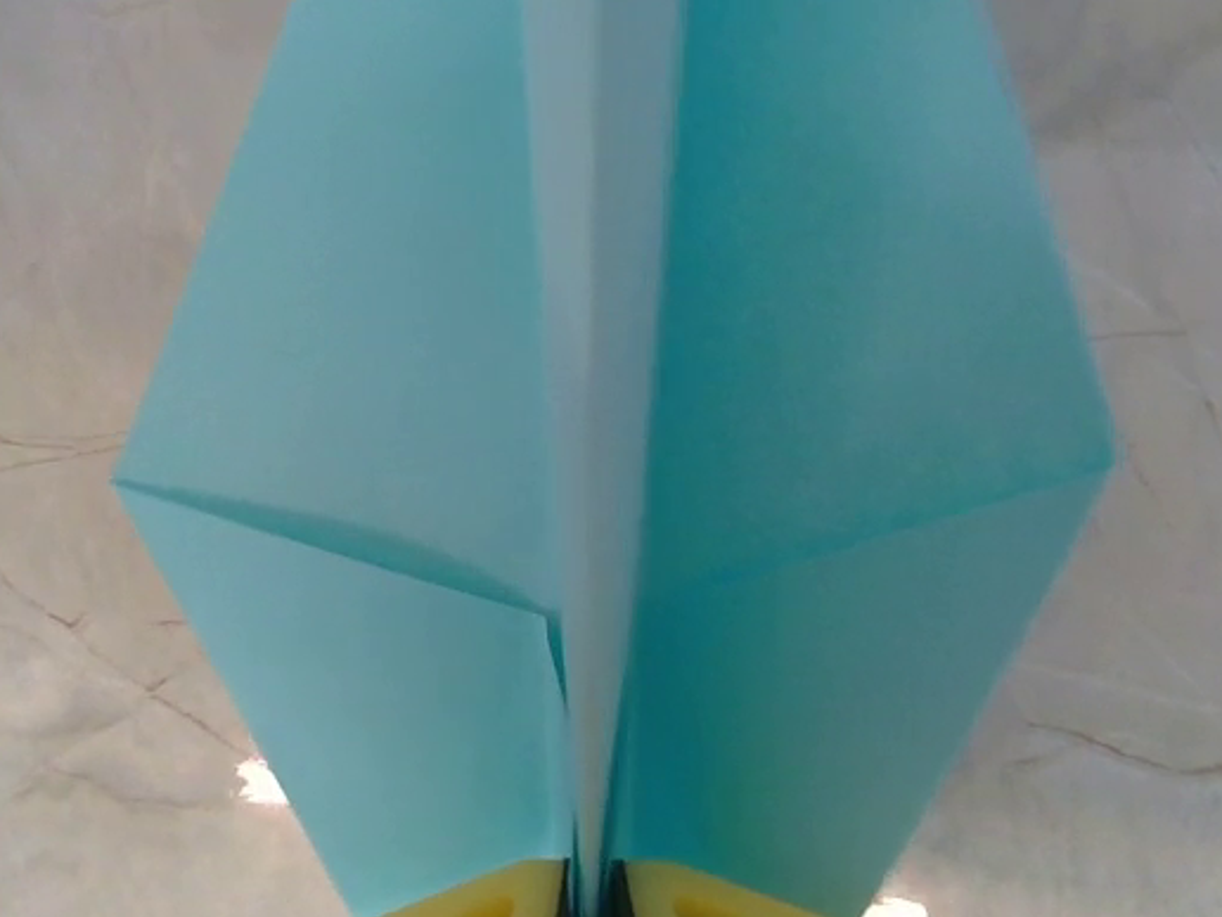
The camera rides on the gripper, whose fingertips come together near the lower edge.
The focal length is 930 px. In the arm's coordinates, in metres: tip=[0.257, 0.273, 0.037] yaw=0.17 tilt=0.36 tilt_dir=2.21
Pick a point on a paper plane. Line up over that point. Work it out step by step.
Paper plane: at (780, 458)
Spot straight below the gripper: (593, 906)
Gap right in the image ~ 0.019 m
Gap up in the image ~ 0.043 m
Image right, in the arm's axes = (cos(yaw), sin(yaw)) = (cos(0.17), sin(0.17)) = (0.986, 0.169)
Image up, in the arm's axes = (-sin(yaw), cos(yaw)) = (-0.169, 0.986)
Move = gap right * image right + gap up * image up = 0.019 * (0.986, 0.169) + 0.043 * (-0.169, 0.986) = (0.011, 0.046) m
Goal = tip + move = (0.257, 0.273) + (0.011, 0.046) = (0.268, 0.319) m
Length of the move = sqrt(0.011**2 + 0.046**2) = 0.047 m
Lined up before moving (within 0.02 m)? 0.047 >= 0.02, so no
